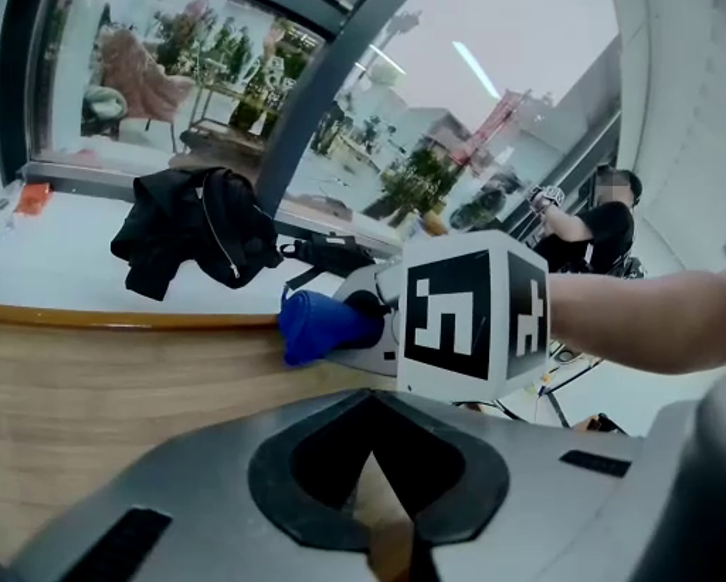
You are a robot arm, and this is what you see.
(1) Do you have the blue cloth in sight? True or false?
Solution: true
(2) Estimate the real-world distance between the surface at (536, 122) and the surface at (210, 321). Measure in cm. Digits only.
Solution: 148.8
